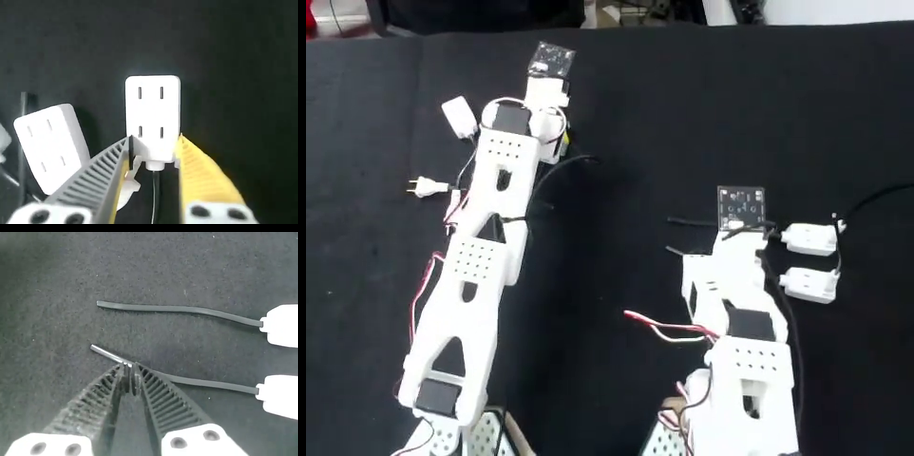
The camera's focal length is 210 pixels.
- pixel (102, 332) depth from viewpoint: 0.169 m.
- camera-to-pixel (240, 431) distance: 0.156 m.
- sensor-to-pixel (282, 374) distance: 0.165 m.
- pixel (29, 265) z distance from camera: 0.179 m.
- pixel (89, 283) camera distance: 0.177 m.
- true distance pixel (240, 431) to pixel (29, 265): 0.213 m.
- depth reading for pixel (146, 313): 0.172 m.
